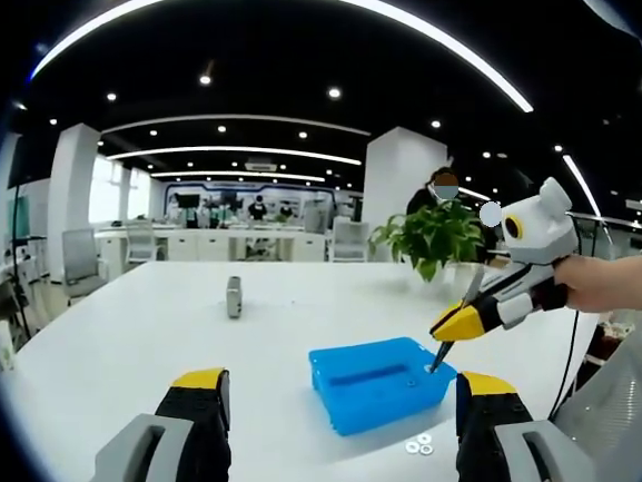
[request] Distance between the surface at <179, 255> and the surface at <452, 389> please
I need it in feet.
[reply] About 9.2 ft.
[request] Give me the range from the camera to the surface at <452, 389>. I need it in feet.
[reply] About 0.8 ft.
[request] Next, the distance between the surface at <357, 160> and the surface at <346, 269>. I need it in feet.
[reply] About 14.8 ft.
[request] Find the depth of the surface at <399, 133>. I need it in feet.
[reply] About 10.3 ft.
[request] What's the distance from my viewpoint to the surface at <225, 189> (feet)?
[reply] About 17.1 ft.
